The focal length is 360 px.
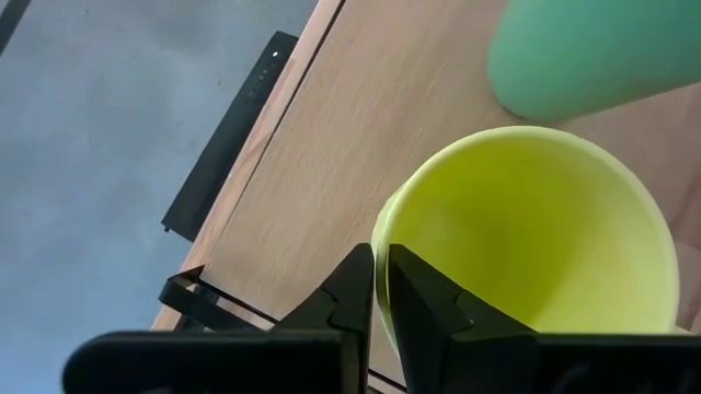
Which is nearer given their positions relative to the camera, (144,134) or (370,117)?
(370,117)

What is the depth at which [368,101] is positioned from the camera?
0.735 feet

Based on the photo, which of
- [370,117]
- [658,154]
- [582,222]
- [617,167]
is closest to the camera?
[617,167]

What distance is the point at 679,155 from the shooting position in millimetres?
338

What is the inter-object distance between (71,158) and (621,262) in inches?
60.43

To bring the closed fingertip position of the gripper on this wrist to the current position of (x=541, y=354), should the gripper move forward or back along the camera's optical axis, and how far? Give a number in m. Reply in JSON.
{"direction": "back", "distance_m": 0.074}

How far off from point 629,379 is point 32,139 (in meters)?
1.659

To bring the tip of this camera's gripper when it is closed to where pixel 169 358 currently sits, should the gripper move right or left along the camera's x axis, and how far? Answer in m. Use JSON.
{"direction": "left", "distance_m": 0.028}

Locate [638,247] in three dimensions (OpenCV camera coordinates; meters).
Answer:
(0.094, 0.016, 0.116)

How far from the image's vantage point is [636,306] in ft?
0.375

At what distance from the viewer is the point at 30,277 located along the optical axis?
1.194 meters

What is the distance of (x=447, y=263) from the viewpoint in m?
0.159

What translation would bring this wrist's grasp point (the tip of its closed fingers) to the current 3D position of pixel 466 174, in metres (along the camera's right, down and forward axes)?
(0.033, -0.029, 0.025)

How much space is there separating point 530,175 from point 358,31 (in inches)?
6.00

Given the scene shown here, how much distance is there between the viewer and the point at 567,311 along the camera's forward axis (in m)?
0.132

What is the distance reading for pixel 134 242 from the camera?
119.8 cm

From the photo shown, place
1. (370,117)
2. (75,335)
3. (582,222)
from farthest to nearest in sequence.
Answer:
(75,335)
(370,117)
(582,222)

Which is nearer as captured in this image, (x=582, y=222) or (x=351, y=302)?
(x=351, y=302)

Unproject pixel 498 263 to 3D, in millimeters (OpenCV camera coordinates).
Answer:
(64, 28, 155)

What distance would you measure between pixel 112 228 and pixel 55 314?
0.345 metres

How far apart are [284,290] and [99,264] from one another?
4.224 feet

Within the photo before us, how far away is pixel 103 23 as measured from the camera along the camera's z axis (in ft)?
4.061

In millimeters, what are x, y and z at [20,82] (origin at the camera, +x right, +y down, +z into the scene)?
(-1163, -410, 1229)

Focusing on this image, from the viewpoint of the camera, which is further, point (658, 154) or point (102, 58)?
point (102, 58)

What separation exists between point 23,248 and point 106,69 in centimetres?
67.9

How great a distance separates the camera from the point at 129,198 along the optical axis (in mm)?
1206

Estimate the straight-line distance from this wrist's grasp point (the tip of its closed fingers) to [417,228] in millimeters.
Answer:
50
